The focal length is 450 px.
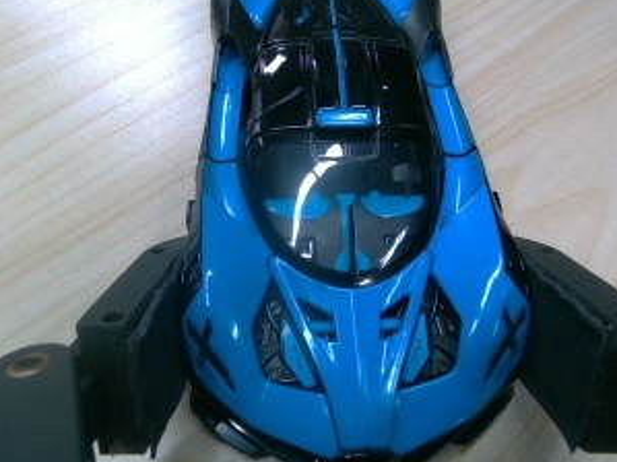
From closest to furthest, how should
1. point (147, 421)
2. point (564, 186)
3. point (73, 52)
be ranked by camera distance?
point (147, 421)
point (564, 186)
point (73, 52)

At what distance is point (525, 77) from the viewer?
0.499 ft

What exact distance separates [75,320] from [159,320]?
0.05m

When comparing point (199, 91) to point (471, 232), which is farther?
point (199, 91)

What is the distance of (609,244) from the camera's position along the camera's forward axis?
0.12 meters

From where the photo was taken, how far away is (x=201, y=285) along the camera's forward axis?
0.251ft

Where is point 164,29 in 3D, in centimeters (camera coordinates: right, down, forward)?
(-5.3, -7.4, 16.4)

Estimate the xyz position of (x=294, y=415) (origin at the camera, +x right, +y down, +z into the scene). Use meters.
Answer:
(-0.002, 0.029, 0.070)

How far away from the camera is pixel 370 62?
8.8 cm

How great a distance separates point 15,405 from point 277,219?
46 millimetres

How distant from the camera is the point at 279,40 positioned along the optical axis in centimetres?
9.1

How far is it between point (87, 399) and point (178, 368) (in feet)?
0.07

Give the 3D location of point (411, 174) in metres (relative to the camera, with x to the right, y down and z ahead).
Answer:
(0.018, -0.010, 0.081)

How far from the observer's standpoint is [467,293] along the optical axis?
0.249 ft

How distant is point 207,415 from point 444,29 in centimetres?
15.3

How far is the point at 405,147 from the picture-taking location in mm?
82

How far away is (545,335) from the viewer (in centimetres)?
7.6

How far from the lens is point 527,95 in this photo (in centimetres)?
14.8

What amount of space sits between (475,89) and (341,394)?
0.12 m

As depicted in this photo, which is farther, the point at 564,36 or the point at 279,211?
the point at 564,36

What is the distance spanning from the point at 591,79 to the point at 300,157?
126 mm

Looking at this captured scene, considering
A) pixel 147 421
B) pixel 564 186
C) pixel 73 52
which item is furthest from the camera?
pixel 73 52

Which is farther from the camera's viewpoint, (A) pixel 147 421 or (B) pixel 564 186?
(B) pixel 564 186
